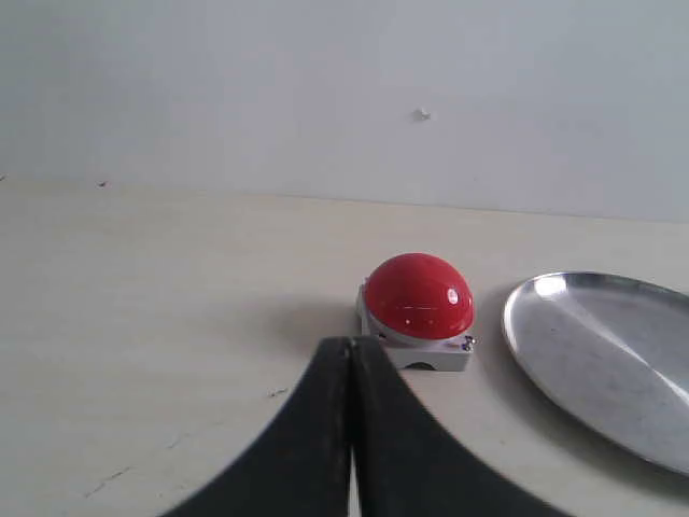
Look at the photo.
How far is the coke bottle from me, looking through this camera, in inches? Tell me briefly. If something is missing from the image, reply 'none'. none
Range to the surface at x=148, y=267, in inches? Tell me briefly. That's 20.2 in.
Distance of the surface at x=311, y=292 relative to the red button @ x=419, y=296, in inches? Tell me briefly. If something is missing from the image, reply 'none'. About 5.4 in apart.
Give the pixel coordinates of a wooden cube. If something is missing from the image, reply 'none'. none
